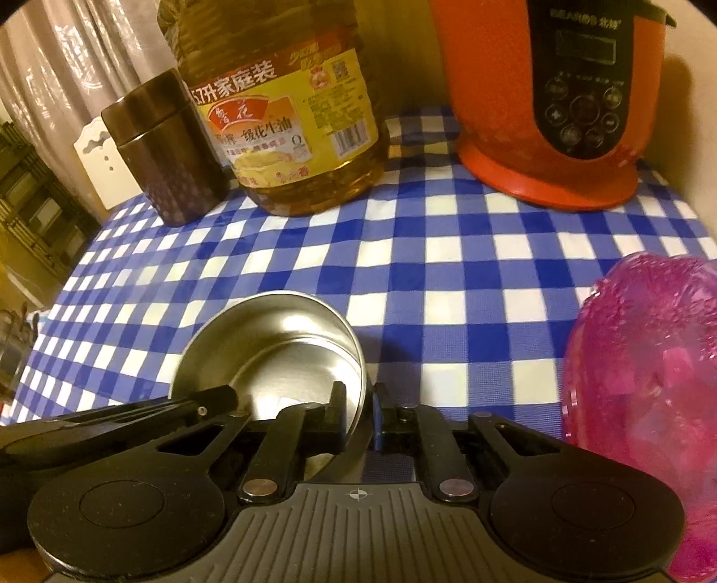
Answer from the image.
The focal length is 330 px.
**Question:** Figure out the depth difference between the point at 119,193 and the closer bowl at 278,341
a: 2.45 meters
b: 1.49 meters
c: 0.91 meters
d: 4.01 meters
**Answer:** c

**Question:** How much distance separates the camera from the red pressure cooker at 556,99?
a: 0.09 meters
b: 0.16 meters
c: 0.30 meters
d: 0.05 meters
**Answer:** b

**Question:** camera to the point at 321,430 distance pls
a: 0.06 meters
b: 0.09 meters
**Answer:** b

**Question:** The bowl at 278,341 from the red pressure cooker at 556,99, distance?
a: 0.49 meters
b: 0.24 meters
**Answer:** b

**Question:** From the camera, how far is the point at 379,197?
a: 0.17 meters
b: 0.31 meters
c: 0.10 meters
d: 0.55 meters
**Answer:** b

